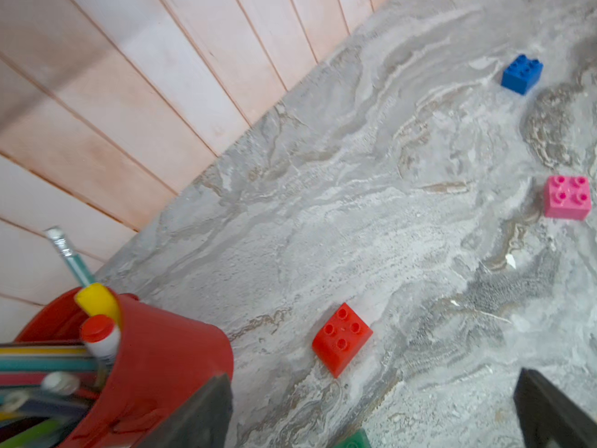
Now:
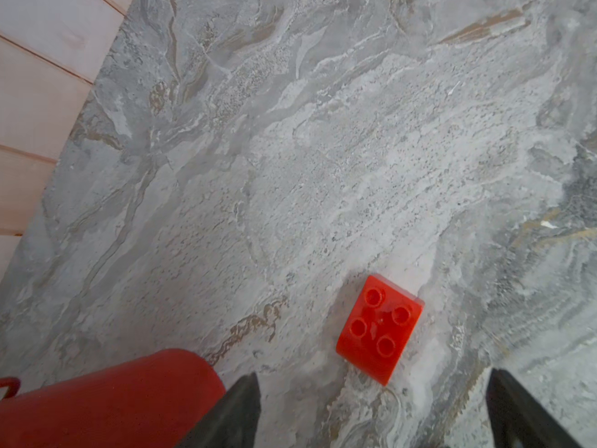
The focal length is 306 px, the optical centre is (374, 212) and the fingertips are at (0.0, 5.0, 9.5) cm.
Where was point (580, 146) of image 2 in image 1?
[481, 263]
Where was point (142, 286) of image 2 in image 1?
[204, 280]
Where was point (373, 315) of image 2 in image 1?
[340, 324]
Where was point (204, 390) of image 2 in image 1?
[219, 354]
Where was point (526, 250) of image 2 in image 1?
[439, 314]
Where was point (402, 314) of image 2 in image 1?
[356, 329]
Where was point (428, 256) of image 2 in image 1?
[382, 305]
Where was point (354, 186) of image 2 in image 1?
[351, 252]
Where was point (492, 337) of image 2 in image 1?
[407, 363]
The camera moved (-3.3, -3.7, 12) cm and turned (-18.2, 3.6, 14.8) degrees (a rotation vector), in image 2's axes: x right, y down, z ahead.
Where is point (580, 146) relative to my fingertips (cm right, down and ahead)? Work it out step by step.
Match in image 1: (481, 263)
Lens distortion: small
Without the rotation = (481, 263) rotated by (18.2, -3.6, -14.8) degrees = (458, 139)
Disparity in x = 458 - 580 = -122 px
Pixels from centre = 458 - 374 = 84 px
Depth = (focal length * move right - pixels from centre * move ahead) / disparity = (306 * (-3.3) - 84 * 12) / (-122) = (-1009.8 - 1008) / (-122) = -2017.8 / (-122) = 16.5 cm
Right of the camera: about 11.2 cm
Down from the camera: about -3.3 cm
From the fingertips = (right, down, depth) - fingertips = (11.2, -3.3, 16.5) - (0.0, 5.0, 9.5) = (11.2, -8.3, 7.0) cm
If I closed now, would that point be between the fingertips? no
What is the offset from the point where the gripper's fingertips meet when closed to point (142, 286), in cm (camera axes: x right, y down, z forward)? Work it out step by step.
Match in image 1: (204, 280)
Lens distortion: small
Without the rotation = (204, 280) rotated by (18.2, -3.6, -14.8) degrees = (197, 227)
Disparity in y = 227 - 286 = -59 px
Pixels from centre = 227 - 212 = 15 px
Depth = (focal length * move down - pixels from centre * move ahead) / disparity = (306 * (-3.7) - 15 * 12) / (-59) = (-1132.2 - 180) / (-59) = -1312.2 / (-59) = 22.2 cm
Right of the camera: about -16.8 cm
Down from the camera: about 5.0 cm
From the fingertips = (right, down, depth) - fingertips = (-16.8, 5.0, 22.2) - (0.0, 5.0, 9.5) = (-16.8, 0.0, 12.7) cm
If I closed now, would that point be between the fingertips? no
